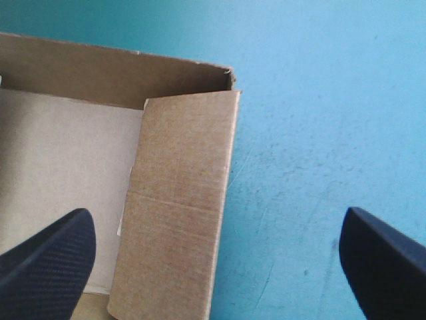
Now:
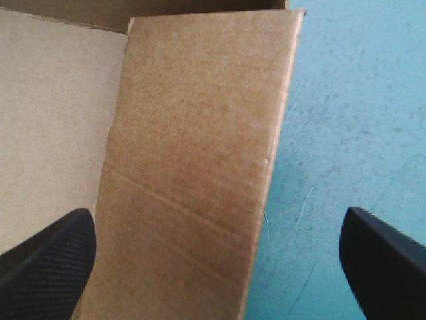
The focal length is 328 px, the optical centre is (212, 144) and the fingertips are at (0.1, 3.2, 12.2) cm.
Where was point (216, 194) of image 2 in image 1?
[199, 191]
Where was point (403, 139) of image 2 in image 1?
[324, 171]
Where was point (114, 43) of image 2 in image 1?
[128, 115]
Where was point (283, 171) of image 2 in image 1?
[246, 197]
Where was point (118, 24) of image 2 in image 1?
[131, 103]
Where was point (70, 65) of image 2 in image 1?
[96, 131]
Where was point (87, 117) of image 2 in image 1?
[107, 167]
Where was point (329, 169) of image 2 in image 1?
[277, 193]
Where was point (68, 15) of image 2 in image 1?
[98, 98]
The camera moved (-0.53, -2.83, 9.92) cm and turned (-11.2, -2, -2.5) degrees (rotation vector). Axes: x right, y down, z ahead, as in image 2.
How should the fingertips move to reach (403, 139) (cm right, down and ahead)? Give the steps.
In image 1: (324, 171)
Lens distortion: small
Without the rotation = (324, 171) rotated by (11.2, 2, 2.5) degrees = (337, 112)
Shift in x = 337 - 403 = -66 px
Pixels from centre = 337 - 212 = 125 px
Depth = (focal length * move right - pixels from centre * move ahead) / shift = (328 * (-0.53) - 125 * 9.92) / (-66) = (-173.84 - 1240) / (-66) = -1413.84 / (-66) = 21.4 cm
Right of the camera ≈ 12.3 cm
Down from the camera ≈ -0.3 cm
From the fingertips = (right, down, depth) - fingertips = (12.3, -0.3, 21.4) - (0.1, 3.2, 12.2) = (12.2, -3.5, 9.2) cm
Would the fingertips close on that exact spot? no
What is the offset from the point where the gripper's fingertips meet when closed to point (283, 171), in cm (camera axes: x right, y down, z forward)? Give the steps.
In image 1: (246, 197)
Lens distortion: small
Without the rotation = (246, 197) rotated by (11.2, 2, 2.5) degrees = (256, 134)
Shift in y = 134 - 171 = -37 px
Pixels from centre = 134 - 144 = -10 px
Depth = (focal length * move down - pixels from centre * move ahead) / shift = (328 * (-2.83) - (-10) * 9.92) / (-37) = (-928.24 - (-99.2)) / (-37) = -829.04 / (-37) = 22.4 cm
Right of the camera = (x - centre x) * depth / focal length = (283 - 212) * 22.4 / 328 = 4.8 cm
Down from the camera = (y - centre y) * depth / focal length = (171 - 144) * 22.4 / 328 = 1.8 cm
From the fingertips = (right, down, depth) - fingertips = (4.8, 1.8, 22.4) - (0.1, 3.2, 12.2) = (4.7, -1.4, 10.2) cm
Would the fingertips close on that exact spot? no
